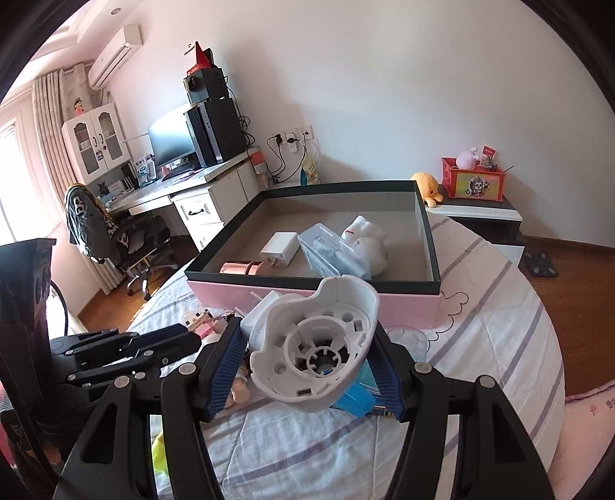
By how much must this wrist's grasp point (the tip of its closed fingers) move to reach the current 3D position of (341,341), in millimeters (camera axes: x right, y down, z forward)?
(16, -2, -28)

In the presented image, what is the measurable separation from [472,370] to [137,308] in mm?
2010

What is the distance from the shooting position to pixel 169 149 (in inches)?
53.81

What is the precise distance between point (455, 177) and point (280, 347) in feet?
3.949

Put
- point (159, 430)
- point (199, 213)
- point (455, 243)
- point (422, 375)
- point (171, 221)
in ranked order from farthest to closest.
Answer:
point (171, 221) → point (199, 213) → point (455, 243) → point (159, 430) → point (422, 375)

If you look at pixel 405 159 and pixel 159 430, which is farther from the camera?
pixel 405 159

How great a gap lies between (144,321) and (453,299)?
402 millimetres

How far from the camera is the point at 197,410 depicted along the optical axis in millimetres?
60

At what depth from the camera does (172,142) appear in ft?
4.348

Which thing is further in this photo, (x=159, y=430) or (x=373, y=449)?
(x=159, y=430)

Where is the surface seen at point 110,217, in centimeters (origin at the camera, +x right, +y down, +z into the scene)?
(-153.2, -36.4, 140.3)

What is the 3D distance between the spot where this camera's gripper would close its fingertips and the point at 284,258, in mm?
186

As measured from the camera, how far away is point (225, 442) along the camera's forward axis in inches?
5.83

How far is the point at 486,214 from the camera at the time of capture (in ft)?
2.733

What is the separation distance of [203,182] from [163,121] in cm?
83.3

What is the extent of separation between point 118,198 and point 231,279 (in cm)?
215.9

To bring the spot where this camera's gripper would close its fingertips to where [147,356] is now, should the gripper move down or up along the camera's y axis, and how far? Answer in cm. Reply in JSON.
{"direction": "down", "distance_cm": 2.5}

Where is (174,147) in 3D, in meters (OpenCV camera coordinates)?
(-0.908, -0.817, 1.352)

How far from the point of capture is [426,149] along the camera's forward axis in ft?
3.483

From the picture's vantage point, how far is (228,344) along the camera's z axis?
0.091m

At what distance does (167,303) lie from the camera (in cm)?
31.2

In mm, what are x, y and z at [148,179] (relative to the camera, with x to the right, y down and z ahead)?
(-1397, -763, 1725)

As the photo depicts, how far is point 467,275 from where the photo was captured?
0.746ft

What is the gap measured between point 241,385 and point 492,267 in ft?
1.003

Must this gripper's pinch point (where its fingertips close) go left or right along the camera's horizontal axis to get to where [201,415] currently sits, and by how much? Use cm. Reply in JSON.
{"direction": "left", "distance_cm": 3.4}

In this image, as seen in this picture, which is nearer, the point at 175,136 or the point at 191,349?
the point at 191,349

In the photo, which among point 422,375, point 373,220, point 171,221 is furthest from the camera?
point 171,221
